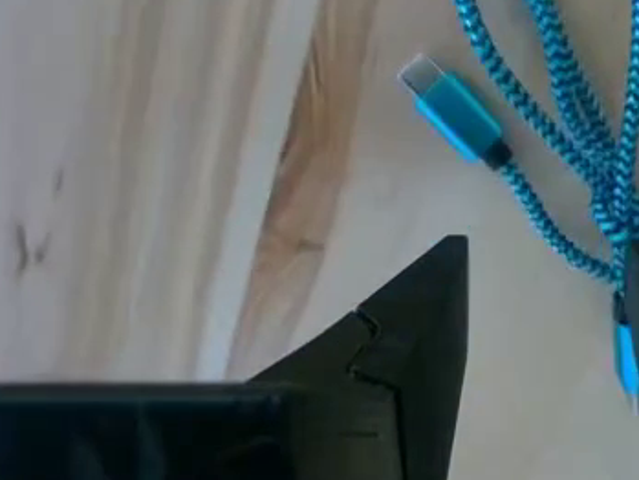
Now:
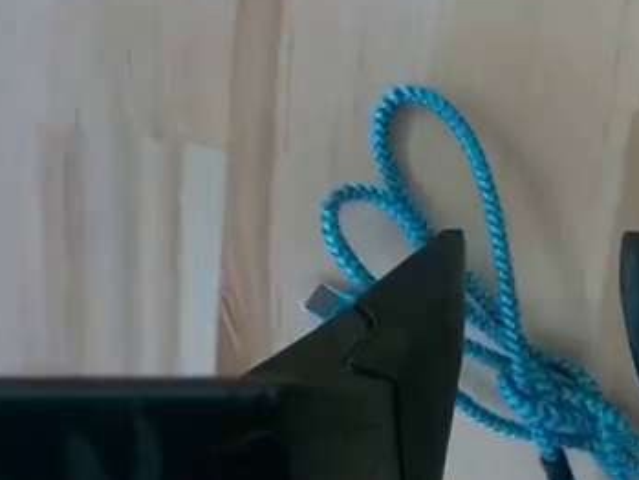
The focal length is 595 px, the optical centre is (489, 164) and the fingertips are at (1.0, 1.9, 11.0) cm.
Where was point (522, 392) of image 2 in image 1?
[619, 219]
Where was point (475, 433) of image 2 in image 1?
[555, 263]
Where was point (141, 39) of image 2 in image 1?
out of view
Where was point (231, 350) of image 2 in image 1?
[308, 114]
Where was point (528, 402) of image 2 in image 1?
[624, 229]
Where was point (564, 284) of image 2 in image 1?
out of view
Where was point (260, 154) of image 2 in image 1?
out of view
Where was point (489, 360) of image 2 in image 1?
[592, 178]
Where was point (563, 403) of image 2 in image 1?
out of view
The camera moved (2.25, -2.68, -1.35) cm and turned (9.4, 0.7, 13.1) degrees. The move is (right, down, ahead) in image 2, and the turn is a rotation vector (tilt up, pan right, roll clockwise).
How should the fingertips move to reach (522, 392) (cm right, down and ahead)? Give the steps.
In image 1: (619, 219)
Lens distortion: small
Corrected for the turn = (619, 219) rotated by (-9.4, -0.7, -13.1) degrees = (635, 287)
Parallax in x = 635 - 522 = 113 px
Pixels from centre = 635 - 489 = 146 px
Depth = (focal length × move right - pixels from centre × move ahead) / parallax = (595 × 2.25 - 146 × (-1.35)) / 113 = (1338.75 - (-197.1)) / 113 = 1535.85 / 113 = 13.6 cm
Right of the camera = (x - centre x) × depth / focal length = (522 - 489) × 13.6 / 595 = 0.8 cm
Down from the camera = (y - centre y) × depth / focal length = (392 - 164) × 13.6 / 595 = 5.2 cm
From the fingertips = (right, down, depth) - fingertips = (0.8, 5.2, 13.6) - (1.0, 1.9, 11.0) = (-0.2, 3.3, 2.6) cm
Between the fingers? no
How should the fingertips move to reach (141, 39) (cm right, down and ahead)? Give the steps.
In image 1: out of view, so can't triangulate
Depth by eye ≈ 12.7 cm
Right of the camera = (x - centre x) × depth / focal length = (141 - 489) × 12.7 / 595 = -7.4 cm
Down from the camera = (y - centre y) × depth / focal length = (39 - 164) × 12.7 / 595 = -2.7 cm
From the fingertips = (right, down, depth) - fingertips = (-7.4, -2.7, 12.7) - (1.0, 1.9, 11.0) = (-8.4, -4.6, 1.7) cm
Between the fingers? no
